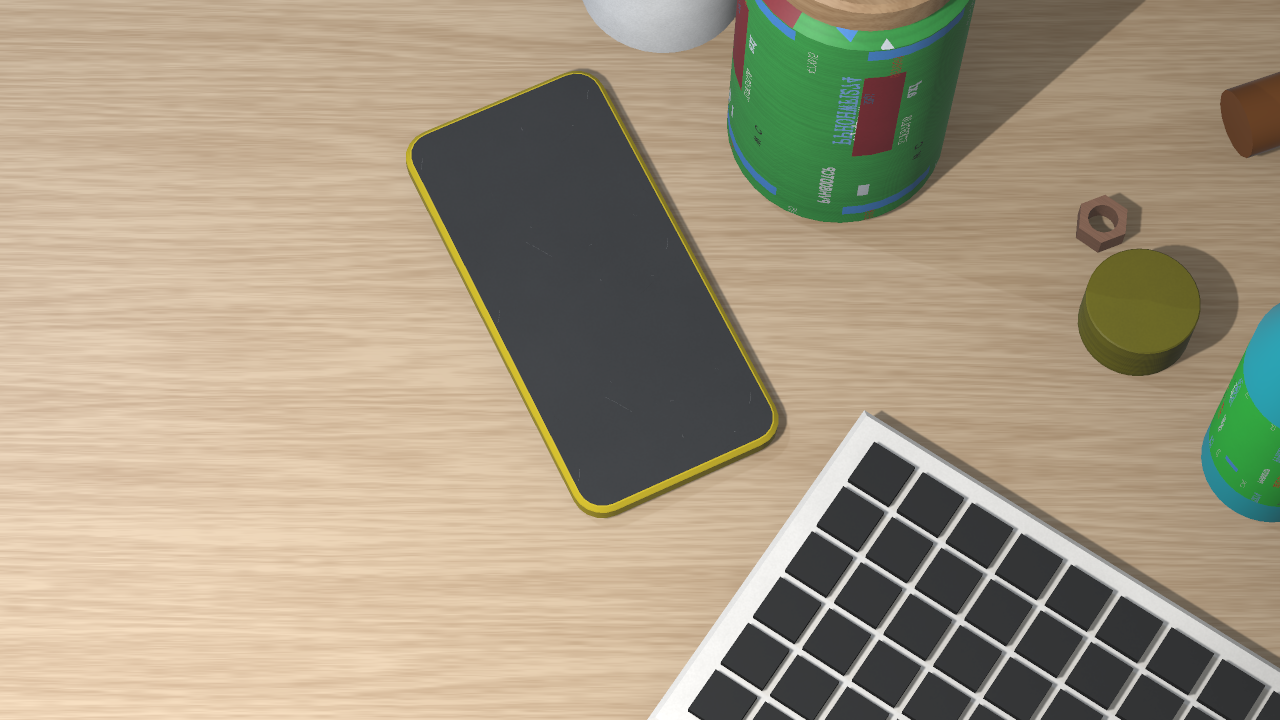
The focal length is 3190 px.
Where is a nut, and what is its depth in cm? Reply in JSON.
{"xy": [1104, 210], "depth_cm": 110.3}
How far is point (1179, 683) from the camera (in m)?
1.025
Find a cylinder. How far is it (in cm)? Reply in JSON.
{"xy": [1138, 312], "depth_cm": 107.1}
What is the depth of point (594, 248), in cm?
109.1
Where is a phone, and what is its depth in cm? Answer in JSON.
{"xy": [591, 294], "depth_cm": 108.4}
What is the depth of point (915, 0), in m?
0.969
